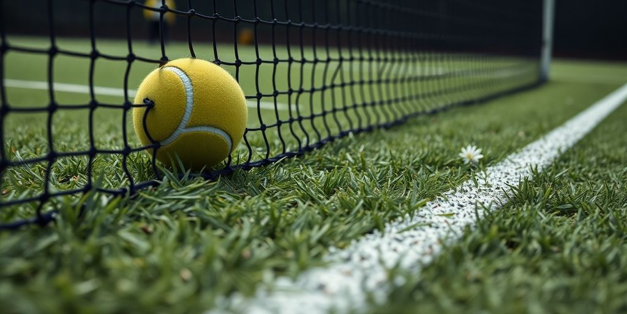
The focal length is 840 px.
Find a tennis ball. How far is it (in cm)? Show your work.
Position in the image: (190, 112)
Edge pixels: (142, 81), (237, 144)
Span in the image = √((237 − 142)² + (144 − 81)²) = 114 px
True span ≈ 6.6 cm
Distance = focal length × true span / span in the image = 840 × 6.6 / 114 = 48.6 cm
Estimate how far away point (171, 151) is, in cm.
49.1
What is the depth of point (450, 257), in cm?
39.2
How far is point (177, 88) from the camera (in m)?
0.481
